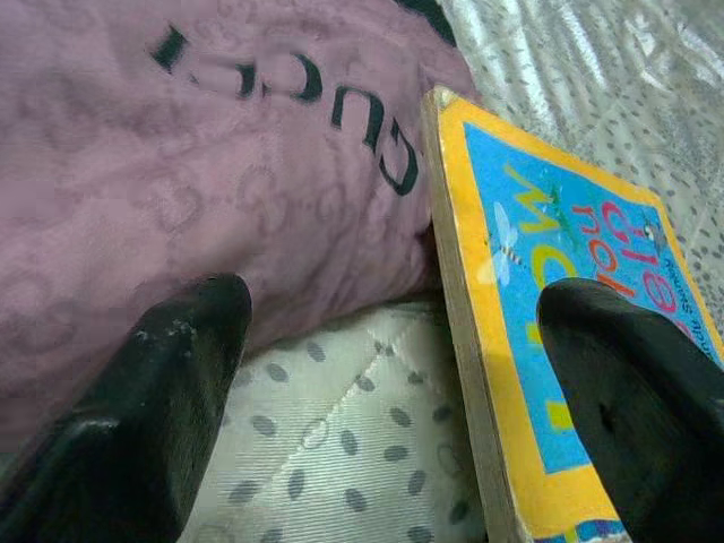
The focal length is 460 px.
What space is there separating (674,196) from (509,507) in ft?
0.887

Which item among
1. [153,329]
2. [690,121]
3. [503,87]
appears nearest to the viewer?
[153,329]

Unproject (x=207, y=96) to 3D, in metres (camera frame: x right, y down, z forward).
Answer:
(-0.039, -0.043, 0.112)

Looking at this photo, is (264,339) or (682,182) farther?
(682,182)

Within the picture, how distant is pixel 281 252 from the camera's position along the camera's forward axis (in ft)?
0.353

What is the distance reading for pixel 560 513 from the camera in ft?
0.415

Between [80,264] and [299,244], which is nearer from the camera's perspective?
[80,264]

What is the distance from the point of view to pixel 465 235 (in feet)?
0.507

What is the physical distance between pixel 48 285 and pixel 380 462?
10.3 cm

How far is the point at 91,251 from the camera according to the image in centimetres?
8.4

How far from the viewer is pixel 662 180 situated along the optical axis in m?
0.306

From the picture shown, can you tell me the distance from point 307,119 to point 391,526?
11.8 cm

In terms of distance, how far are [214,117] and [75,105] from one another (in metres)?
0.028

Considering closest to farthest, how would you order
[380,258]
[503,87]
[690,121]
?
[380,258], [503,87], [690,121]

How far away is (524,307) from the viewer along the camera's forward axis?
157mm

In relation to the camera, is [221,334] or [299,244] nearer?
[221,334]

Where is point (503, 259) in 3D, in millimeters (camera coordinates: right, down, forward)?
(49, -5, 162)

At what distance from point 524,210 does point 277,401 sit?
0.386 ft

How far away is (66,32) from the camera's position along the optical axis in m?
0.100

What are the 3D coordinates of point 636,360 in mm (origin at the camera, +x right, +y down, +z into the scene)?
(39, 13, 66)

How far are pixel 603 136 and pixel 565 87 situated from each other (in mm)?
44

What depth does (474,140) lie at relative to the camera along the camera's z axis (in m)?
0.180

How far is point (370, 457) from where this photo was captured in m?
0.142
